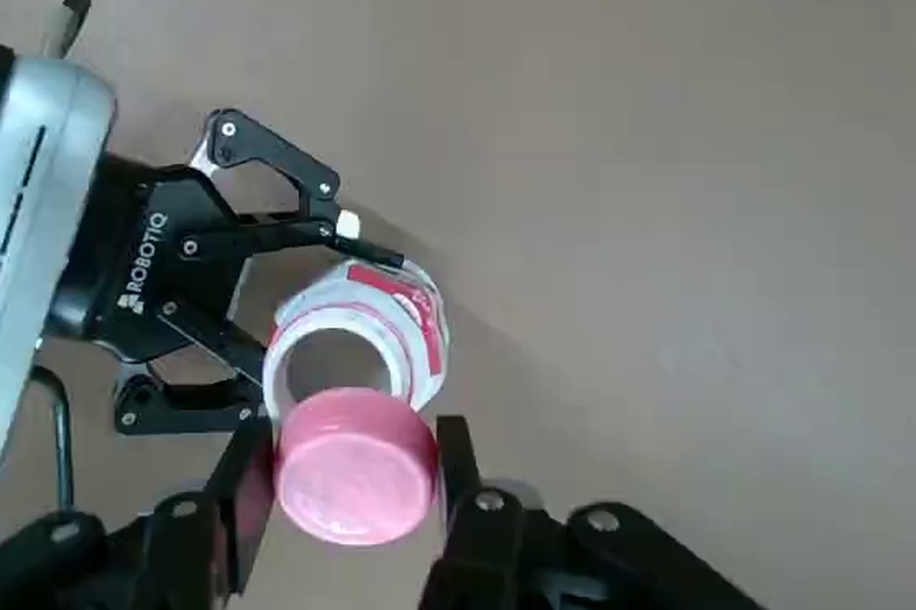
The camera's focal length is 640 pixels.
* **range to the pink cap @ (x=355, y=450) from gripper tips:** 0.022 m
